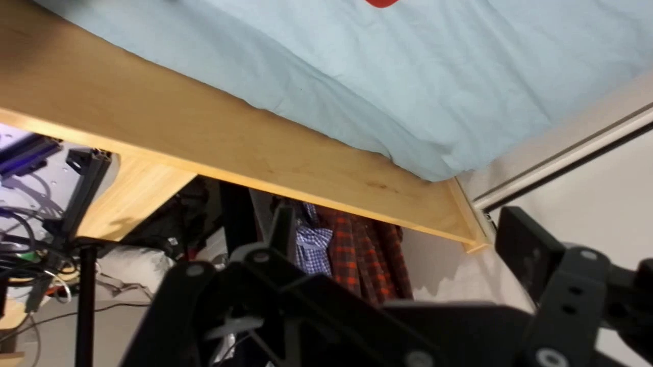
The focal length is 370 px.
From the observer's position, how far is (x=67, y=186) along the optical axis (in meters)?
0.601

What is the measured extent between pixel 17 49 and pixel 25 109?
2.63 inches

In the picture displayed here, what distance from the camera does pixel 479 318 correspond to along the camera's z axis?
92mm

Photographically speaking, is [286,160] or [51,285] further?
[51,285]

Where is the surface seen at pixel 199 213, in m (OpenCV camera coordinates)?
(-0.736, 0.168, 2.139)

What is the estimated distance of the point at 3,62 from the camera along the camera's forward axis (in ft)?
1.055

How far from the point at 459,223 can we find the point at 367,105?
519 mm

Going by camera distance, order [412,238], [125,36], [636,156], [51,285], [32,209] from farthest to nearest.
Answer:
[412,238] > [636,156] > [51,285] > [32,209] > [125,36]

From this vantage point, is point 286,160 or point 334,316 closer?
point 334,316

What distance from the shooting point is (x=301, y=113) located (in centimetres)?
59.8

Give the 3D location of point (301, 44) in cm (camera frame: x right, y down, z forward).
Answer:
(-3.7, -19.6, 52.1)

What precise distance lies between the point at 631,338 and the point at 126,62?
48.3 centimetres

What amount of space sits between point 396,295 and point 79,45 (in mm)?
1164

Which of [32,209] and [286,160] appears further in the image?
[32,209]

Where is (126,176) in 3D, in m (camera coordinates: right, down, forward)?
(-0.337, -0.014, 0.625)

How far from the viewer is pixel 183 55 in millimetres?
452

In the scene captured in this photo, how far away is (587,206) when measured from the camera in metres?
1.273

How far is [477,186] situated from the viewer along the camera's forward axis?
4.833 feet

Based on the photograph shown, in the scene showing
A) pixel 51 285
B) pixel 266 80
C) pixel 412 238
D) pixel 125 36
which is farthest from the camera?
pixel 412 238

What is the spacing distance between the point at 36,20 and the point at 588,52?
2.800 feet

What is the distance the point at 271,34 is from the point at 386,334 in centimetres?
48.5

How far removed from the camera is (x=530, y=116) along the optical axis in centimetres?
84.3

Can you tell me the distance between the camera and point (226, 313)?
0.368 feet
